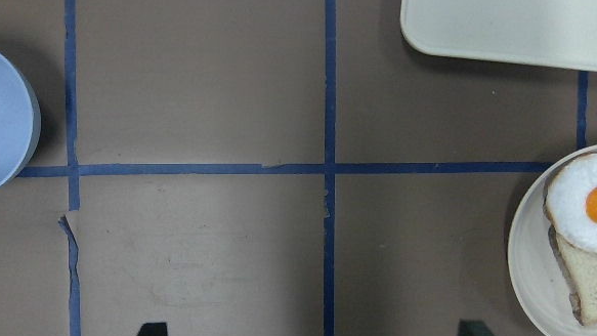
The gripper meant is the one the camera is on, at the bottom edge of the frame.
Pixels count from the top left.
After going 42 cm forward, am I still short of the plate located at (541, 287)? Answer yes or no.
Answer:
No
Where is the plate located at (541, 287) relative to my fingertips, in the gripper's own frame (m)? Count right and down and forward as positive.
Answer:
[+0.240, +0.092, +0.282]
